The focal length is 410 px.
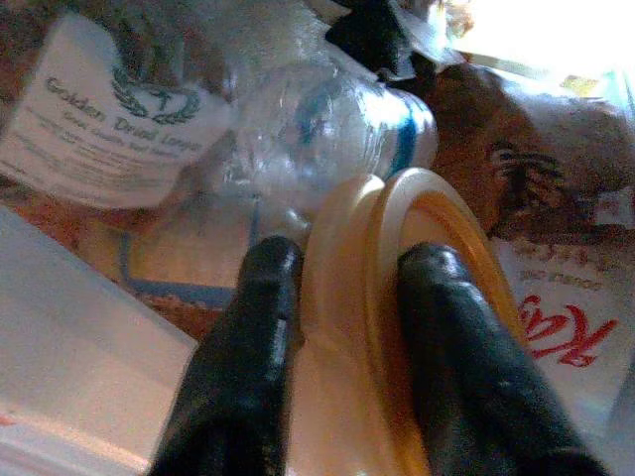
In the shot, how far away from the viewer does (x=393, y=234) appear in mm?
96

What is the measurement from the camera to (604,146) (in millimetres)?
279

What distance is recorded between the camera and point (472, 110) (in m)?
0.271

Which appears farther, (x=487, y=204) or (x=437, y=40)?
(x=437, y=40)

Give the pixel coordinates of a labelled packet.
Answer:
(110,119)

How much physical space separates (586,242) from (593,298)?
1.64 inches

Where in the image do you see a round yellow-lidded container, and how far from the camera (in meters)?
[437, 219], 0.145 meters

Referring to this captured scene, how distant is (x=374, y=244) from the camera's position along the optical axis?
0.089 metres

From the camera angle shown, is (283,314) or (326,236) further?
(326,236)

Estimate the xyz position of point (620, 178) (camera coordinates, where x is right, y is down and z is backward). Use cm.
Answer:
(20.6, -3.9, -27.6)

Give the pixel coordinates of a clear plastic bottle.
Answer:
[327, 130]

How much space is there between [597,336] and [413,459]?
0.276 metres

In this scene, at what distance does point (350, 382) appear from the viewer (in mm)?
77

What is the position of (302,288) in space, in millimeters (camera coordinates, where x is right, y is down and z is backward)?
(-4, 11, -86)

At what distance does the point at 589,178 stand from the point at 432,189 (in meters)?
0.197

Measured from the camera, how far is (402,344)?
8.0cm

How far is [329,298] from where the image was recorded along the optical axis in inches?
3.28

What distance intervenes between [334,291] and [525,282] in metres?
0.219

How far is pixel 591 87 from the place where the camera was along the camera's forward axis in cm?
36.5

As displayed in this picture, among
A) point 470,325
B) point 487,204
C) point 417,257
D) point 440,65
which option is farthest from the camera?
point 440,65
